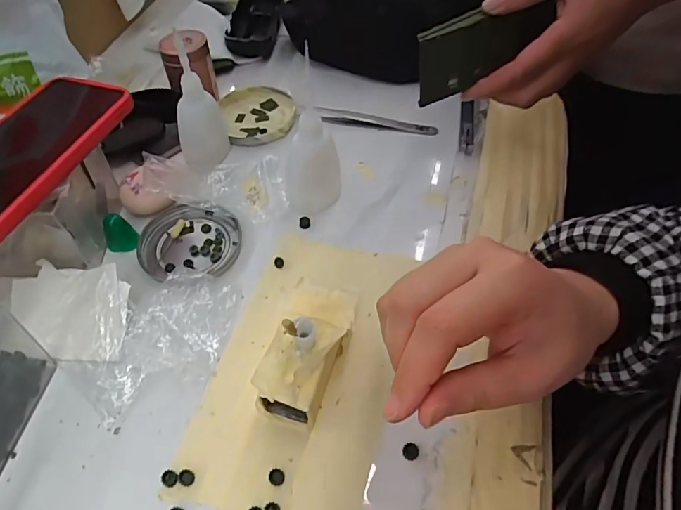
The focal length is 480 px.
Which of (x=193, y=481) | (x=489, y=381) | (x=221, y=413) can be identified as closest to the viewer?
(x=489, y=381)

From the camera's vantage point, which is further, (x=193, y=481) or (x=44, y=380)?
(x=44, y=380)

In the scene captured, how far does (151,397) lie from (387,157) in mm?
276

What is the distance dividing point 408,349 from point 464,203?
0.219 meters

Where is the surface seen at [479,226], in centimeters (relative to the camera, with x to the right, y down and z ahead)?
(10.1, -2.0, 37.5)

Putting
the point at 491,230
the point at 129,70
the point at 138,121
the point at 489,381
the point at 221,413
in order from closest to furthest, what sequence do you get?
the point at 489,381 < the point at 221,413 < the point at 491,230 < the point at 138,121 < the point at 129,70

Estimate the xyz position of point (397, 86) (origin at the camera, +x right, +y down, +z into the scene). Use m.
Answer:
(0.053, -0.166, 0.494)

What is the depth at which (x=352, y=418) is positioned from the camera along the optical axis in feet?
0.920

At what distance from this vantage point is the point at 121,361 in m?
0.286

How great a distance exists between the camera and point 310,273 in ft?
1.137

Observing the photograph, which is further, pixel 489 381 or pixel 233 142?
pixel 233 142

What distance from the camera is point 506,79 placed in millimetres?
369

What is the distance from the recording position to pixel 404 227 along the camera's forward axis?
0.380 m

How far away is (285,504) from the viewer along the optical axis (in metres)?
0.249

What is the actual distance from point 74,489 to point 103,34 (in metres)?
0.513

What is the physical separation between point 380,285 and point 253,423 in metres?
0.128

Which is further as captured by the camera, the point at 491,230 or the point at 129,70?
the point at 129,70

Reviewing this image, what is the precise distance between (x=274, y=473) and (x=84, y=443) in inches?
4.69

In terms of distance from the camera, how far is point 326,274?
1.129 feet

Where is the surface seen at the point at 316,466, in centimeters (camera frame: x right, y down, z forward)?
(-1.4, 11.9, 26.3)

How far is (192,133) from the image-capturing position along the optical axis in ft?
1.305

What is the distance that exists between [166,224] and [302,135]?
13.3 centimetres

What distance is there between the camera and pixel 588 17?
0.338m
